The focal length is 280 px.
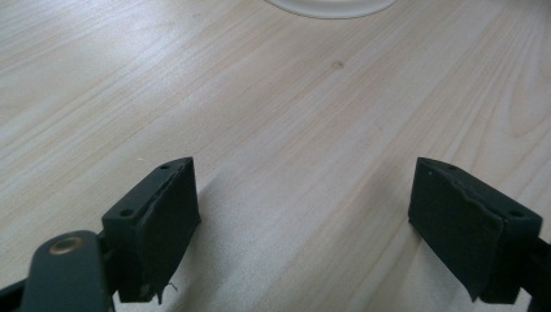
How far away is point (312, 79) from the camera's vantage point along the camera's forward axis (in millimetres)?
137

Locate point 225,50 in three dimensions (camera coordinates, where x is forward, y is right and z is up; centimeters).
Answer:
(14.7, -2.6, 5.5)

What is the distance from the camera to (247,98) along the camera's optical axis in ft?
0.43

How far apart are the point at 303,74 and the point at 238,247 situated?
0.284 feet

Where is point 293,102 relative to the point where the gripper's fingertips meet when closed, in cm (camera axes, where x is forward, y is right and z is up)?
(1.7, -0.2, 3.2)

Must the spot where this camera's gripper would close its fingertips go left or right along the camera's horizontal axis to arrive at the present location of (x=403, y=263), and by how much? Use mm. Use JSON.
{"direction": "right", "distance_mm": 34}

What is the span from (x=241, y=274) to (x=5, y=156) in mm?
111

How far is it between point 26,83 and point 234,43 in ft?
0.34

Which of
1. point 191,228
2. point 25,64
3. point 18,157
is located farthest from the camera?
point 25,64

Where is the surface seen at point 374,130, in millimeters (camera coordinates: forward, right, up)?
(123, 43, 11)

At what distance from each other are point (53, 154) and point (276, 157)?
3.68 inches

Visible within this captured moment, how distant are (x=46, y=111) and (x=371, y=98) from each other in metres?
0.15

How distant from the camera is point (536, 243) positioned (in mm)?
59

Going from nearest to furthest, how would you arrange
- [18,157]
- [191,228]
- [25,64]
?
[191,228] → [18,157] → [25,64]

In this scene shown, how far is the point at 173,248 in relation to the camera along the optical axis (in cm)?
7.2

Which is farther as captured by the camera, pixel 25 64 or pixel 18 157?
pixel 25 64

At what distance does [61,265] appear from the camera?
0.05 meters

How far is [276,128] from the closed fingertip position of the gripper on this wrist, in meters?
0.02

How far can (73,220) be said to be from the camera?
0.10m

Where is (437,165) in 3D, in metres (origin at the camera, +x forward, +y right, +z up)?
(0.083, 0.047, -0.003)

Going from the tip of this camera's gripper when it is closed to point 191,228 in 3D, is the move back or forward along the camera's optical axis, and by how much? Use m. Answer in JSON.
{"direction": "back", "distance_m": 0.019}

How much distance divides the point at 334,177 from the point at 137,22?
0.455 ft

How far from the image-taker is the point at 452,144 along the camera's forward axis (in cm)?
11.9

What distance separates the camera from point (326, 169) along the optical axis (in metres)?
0.11

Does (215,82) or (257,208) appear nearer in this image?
(257,208)

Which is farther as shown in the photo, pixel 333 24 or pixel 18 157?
pixel 333 24

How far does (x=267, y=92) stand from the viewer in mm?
133
